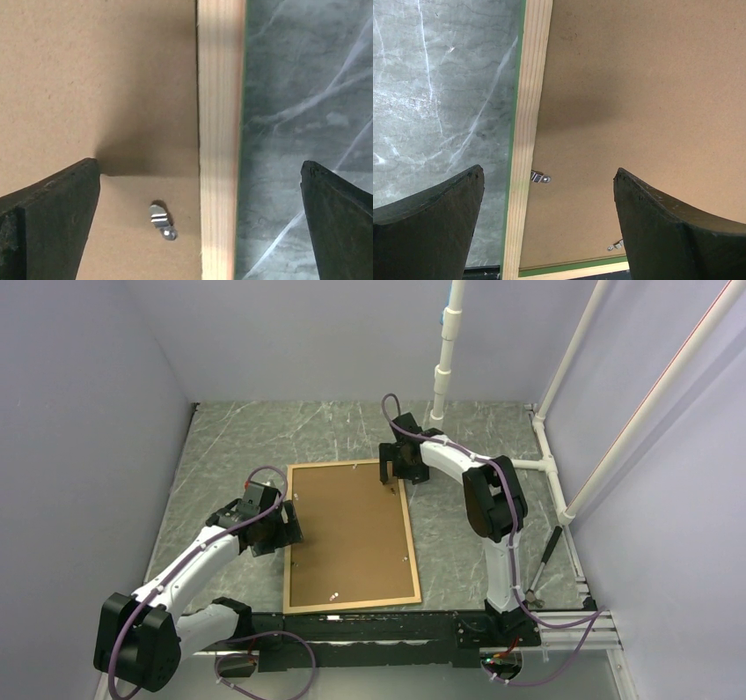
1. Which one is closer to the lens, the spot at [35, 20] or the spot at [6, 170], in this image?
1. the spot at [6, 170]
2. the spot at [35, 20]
2
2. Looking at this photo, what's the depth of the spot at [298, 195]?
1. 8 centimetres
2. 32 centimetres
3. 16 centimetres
3
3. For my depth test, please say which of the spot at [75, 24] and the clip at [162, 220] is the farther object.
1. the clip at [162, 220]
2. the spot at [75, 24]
1
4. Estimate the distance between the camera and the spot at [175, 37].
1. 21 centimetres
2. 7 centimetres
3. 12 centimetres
3
